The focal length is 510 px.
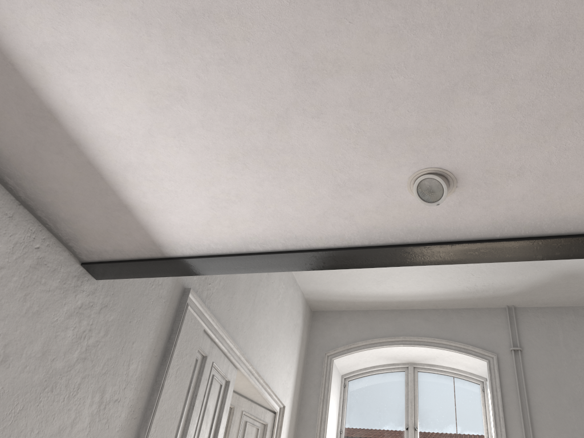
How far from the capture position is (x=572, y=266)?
5.29 meters

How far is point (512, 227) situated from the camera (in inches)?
78.9

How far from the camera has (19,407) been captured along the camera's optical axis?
7.49 feet

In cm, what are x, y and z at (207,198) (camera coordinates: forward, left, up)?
(214, 36, 10)

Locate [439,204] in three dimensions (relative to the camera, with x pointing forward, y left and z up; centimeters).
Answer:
(186, -54, 7)

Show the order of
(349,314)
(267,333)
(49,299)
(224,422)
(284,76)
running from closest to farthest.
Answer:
(284,76), (49,299), (224,422), (267,333), (349,314)

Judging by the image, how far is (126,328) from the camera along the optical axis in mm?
3049

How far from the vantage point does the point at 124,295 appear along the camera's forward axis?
305 cm

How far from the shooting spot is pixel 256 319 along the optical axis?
196 inches

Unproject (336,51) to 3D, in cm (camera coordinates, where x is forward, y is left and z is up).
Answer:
(151, -13, 51)

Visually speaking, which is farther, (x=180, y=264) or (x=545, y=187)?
(x=180, y=264)

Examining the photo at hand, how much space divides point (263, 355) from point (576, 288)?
3519mm

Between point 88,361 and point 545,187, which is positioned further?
point 88,361

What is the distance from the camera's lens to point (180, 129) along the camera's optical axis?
1849 mm

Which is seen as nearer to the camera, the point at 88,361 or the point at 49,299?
the point at 49,299

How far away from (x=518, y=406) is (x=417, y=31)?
16.6 feet

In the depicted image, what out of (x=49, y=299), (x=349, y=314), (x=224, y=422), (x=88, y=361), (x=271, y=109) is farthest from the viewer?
(x=349, y=314)

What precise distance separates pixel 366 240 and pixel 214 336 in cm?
227

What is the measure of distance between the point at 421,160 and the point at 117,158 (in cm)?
118

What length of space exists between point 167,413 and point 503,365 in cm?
393

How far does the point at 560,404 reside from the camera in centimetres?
524

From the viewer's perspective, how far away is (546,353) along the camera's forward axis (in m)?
5.61

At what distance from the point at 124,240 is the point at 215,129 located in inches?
37.7
